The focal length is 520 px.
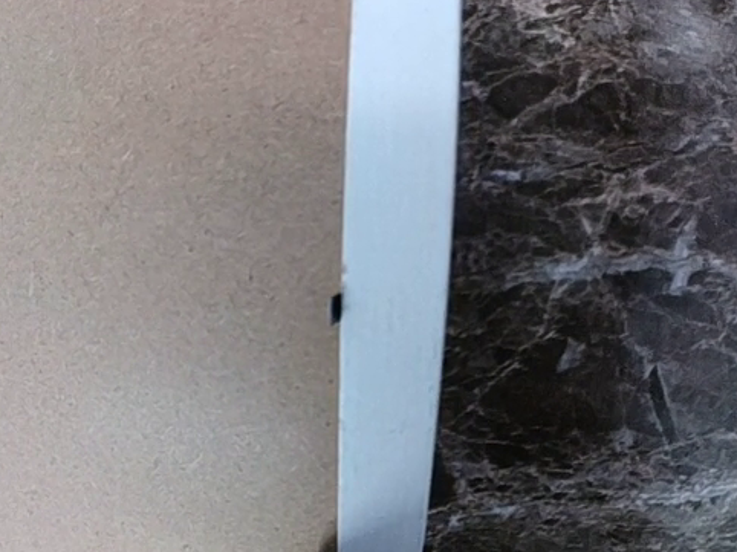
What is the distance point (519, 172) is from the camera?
8.2cm

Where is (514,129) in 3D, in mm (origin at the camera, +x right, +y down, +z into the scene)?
(24, -24, 81)

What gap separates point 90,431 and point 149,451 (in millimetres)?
15

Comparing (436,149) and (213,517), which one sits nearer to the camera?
(436,149)

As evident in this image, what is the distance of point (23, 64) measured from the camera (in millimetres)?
83

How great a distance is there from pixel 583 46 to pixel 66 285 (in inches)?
4.02

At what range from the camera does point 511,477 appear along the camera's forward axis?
0.302 feet

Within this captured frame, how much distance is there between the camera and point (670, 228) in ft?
0.258

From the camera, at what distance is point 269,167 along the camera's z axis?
0.081 m

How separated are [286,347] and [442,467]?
0.123 feet

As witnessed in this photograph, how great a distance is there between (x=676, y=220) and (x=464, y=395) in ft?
0.159

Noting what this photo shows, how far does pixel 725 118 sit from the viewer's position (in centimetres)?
7.3

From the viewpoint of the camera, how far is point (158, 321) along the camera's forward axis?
0.088 m

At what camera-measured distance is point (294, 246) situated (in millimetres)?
83

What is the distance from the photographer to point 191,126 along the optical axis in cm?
8.1

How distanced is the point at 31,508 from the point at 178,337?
72 mm

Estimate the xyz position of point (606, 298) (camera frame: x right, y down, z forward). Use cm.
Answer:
(4.0, 0.3, 8.3)

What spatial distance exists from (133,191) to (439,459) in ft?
0.242

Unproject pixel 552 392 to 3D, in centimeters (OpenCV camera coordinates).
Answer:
(3.3, 2.0, 8.8)
